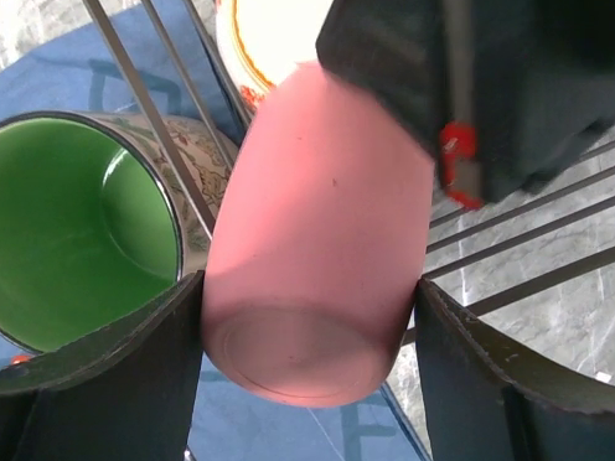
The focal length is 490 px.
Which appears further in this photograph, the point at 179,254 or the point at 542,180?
the point at 179,254

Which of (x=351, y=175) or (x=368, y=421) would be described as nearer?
(x=351, y=175)

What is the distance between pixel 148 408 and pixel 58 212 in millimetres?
193

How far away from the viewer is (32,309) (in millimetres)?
216

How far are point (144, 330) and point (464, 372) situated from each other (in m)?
0.064

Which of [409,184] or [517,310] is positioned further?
[517,310]

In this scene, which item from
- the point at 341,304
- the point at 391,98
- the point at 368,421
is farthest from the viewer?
the point at 368,421

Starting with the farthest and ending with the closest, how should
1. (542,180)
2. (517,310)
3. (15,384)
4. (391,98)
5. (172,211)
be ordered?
(517,310) > (172,211) > (391,98) > (542,180) > (15,384)

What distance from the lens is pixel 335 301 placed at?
0.378 feet

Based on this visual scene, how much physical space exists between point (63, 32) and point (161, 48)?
0.213 ft

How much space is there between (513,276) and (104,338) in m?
0.238

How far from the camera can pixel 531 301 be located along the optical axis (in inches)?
10.81

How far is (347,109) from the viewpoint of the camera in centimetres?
14.3

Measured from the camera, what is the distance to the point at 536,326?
277 mm

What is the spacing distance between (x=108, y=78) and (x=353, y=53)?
195mm

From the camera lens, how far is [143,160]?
0.591 feet

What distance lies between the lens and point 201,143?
0.762ft

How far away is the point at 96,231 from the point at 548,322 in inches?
10.59

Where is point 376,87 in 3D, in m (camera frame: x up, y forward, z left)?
(0.043, 0.143, -0.021)

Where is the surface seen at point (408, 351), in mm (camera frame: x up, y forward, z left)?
(-74, 293, -62)

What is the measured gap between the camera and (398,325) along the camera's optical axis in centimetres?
12.5

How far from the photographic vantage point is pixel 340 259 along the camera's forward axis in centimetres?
11.9

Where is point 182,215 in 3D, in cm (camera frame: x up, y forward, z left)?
(0.6, 18.4, 4.6)
